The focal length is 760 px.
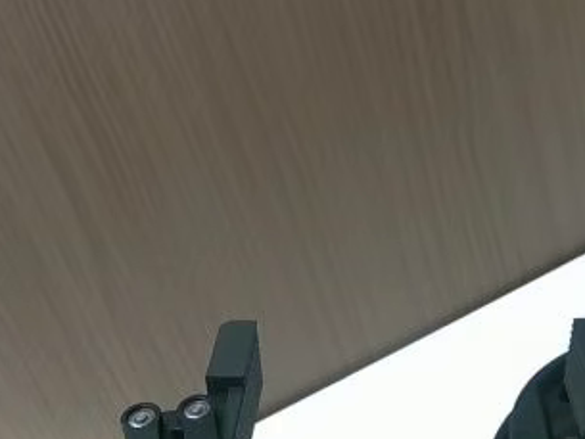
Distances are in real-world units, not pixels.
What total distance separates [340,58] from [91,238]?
14.5cm

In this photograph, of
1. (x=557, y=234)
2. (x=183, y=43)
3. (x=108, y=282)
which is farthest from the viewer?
(x=557, y=234)

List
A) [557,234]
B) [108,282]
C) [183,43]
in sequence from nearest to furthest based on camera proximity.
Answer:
[183,43] → [108,282] → [557,234]

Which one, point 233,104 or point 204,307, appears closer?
point 233,104

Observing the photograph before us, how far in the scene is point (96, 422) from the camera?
0.392 meters

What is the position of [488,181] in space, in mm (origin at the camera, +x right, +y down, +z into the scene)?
(111, -22, 418)

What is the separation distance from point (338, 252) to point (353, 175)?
1.68 inches

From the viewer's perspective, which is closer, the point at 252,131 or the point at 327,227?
the point at 252,131

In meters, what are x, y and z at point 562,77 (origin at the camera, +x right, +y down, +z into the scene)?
(0.153, -0.080, 0.409)

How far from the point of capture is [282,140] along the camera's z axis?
1.223 feet

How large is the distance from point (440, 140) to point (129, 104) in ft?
0.528

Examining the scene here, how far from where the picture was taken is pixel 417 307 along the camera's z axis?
43.1 centimetres

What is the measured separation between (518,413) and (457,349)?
0.217m

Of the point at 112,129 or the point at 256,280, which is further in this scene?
the point at 256,280

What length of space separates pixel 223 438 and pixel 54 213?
22.3 cm

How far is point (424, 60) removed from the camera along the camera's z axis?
38.1 cm

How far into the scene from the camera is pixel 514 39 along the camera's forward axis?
0.392 metres

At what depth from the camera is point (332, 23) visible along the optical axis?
1.182 feet

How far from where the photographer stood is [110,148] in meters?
0.349

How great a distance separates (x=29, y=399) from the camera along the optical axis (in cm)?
37.8

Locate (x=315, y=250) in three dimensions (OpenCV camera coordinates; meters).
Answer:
(0.013, 0.016, 0.399)

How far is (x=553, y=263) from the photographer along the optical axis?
0.453 m
